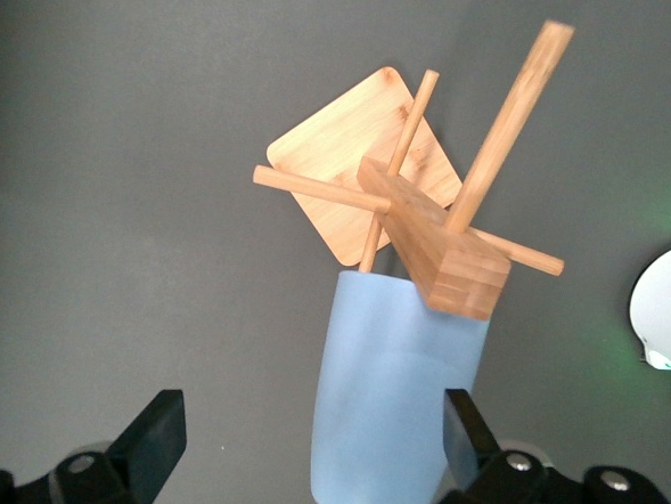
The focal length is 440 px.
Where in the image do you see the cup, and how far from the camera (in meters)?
(394,407), 0.186 meters

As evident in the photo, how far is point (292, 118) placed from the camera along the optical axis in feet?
1.52

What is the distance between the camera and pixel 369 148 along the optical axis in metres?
0.47

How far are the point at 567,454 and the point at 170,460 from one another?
63.0 centimetres

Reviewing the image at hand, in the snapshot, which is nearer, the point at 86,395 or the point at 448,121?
the point at 448,121

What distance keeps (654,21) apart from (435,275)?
1.566 ft

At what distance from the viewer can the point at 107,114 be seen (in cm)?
45.7

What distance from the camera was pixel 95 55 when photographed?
0.44 metres

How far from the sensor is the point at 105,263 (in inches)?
19.85

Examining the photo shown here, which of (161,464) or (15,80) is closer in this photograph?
(161,464)

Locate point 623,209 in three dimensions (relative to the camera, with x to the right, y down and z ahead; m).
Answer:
(0.332, -0.049, 0.504)

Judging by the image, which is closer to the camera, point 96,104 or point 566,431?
point 96,104

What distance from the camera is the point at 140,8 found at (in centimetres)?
43.0

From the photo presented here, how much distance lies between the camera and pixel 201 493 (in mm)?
604

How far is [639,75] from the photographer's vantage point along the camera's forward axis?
46.2cm

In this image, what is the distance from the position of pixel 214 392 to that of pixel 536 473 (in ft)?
1.69

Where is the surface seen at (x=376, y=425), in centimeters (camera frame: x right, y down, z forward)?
(1.7, 7.4, 18.8)

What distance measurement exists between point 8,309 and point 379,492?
0.52 m

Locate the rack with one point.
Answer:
[343,167]
